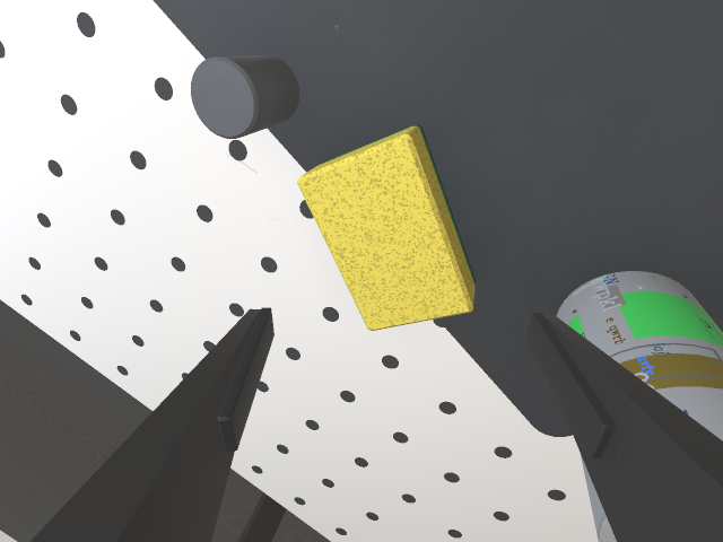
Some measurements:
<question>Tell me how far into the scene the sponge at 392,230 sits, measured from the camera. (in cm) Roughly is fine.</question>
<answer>19cm.</answer>
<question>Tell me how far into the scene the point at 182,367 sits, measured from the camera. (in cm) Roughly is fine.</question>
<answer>35cm.</answer>
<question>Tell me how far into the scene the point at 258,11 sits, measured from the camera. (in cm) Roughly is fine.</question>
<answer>19cm.</answer>
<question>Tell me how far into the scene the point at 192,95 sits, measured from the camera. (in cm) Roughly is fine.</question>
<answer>17cm.</answer>
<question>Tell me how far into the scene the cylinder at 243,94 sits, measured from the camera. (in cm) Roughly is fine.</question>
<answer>17cm.</answer>
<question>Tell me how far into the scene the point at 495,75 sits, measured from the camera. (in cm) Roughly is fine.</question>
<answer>18cm.</answer>
